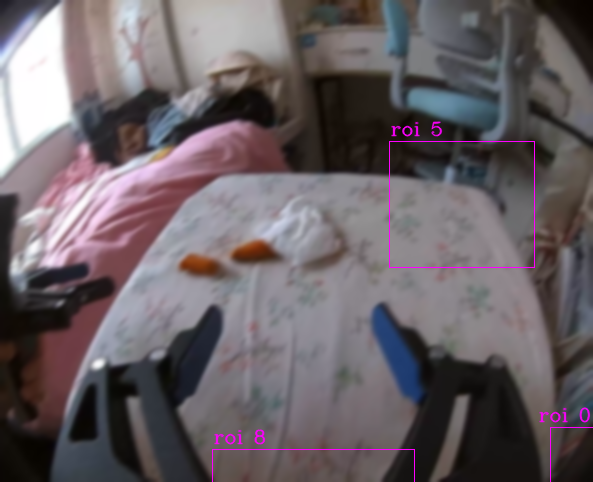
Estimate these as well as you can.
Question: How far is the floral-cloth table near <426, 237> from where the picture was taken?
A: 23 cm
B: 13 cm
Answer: A

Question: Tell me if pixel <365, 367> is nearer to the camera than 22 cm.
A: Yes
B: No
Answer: A

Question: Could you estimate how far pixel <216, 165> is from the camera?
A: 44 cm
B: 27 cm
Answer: A

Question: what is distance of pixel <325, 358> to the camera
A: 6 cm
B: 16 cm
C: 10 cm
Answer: B

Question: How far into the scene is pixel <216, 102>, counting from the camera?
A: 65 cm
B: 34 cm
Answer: A

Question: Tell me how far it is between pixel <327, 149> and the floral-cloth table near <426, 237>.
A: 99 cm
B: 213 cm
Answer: A

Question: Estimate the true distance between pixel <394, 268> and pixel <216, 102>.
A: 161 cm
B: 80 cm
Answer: B

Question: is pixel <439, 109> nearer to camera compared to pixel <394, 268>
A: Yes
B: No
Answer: B

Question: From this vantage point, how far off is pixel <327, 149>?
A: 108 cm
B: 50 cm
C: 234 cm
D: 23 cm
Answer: A

